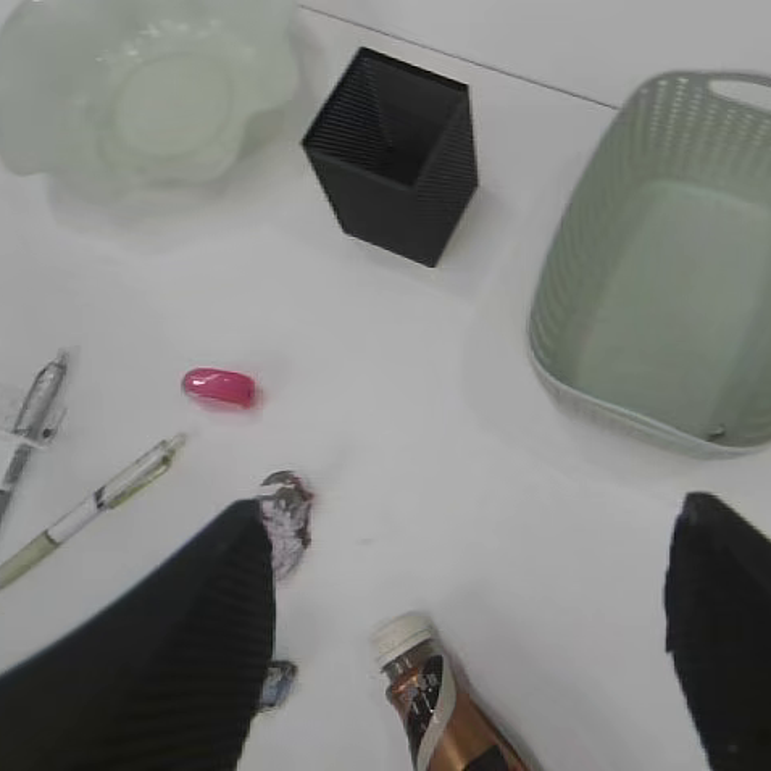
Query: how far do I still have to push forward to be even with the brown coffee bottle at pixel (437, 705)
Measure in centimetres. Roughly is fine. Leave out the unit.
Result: 19
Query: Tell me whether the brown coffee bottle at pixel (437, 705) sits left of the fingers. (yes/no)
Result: yes
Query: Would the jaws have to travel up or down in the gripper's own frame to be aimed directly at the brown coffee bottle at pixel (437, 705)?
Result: down
